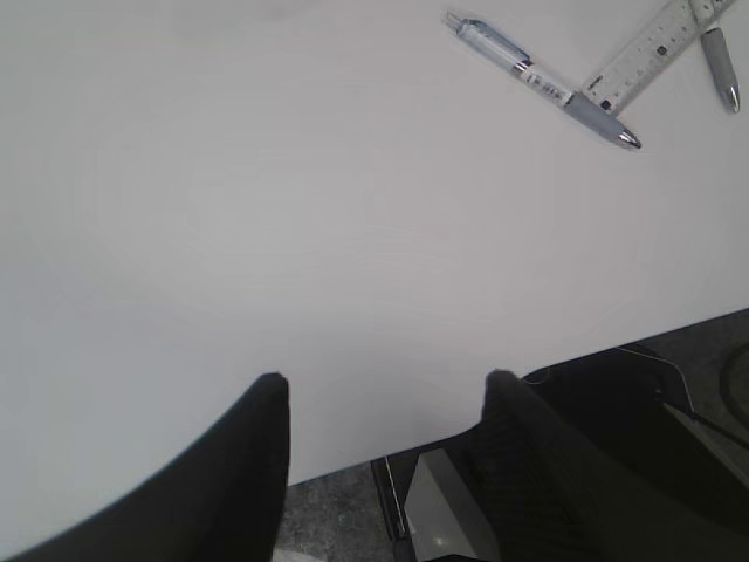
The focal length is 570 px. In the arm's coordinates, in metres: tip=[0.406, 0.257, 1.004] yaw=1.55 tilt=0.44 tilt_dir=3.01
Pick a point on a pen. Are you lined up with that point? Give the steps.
Pen: at (474, 32)
Going straight down, the gripper lands at: (360, 339)
Offset right in the picture ≈ 0.069 m
Offset up in the picture ≈ 0.194 m
Picture right, in the arm's axes = (cos(yaw), sin(yaw)) = (cos(1.55), sin(1.55)) = (0.021, 1.000)
Picture up, in the arm's axes = (-sin(yaw), cos(yaw)) = (-1.000, 0.021)
Move = offset right * picture right + offset up * picture up = 0.069 * (0.021, 1.000) + 0.194 * (-1.000, 0.021) = (-0.193, 0.073) m
Goal = tip + move = (0.406, 0.257) + (-0.193, 0.073) = (0.213, 0.330) m
Length of the move = sqrt((-0.193)^2 + 0.073^2) = 0.206 m
Lined up (within 0.02 m)? 0.206 >= 0.02, so no
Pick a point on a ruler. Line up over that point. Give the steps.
Ruler: at (682, 20)
Going straight down, the gripper lands at: (360, 339)
Offset right in the picture ≈ 0.206 m
Offset up in the picture ≈ 0.208 m
Picture right, in the arm's axes = (cos(yaw), sin(yaw)) = (cos(1.55), sin(1.55)) = (0.021, 1.000)
Picture up, in the arm's axes = (-sin(yaw), cos(yaw)) = (-1.000, 0.021)
Move = offset right * picture right + offset up * picture up = 0.206 * (0.021, 1.000) + 0.208 * (-1.000, 0.021) = (-0.204, 0.210) m
Goal = tip + move = (0.406, 0.257) + (-0.204, 0.210) = (0.202, 0.467) m
Length of the move = sqrt((-0.204)^2 + 0.210^2) = 0.293 m
Lined up before the move (within 0.02 m)? 0.293 >= 0.02, so no
